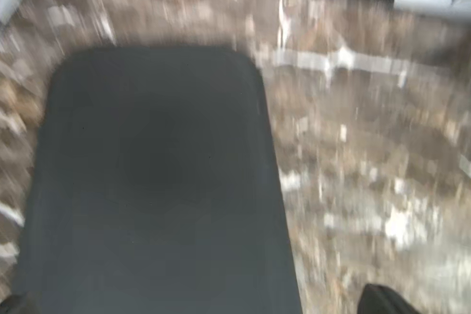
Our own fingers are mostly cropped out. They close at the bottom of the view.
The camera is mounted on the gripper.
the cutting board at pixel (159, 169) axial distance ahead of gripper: 16.7 centimeters
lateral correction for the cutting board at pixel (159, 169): left
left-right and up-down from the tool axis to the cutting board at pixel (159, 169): left: 2.6 centimeters, down: 6.5 centimeters
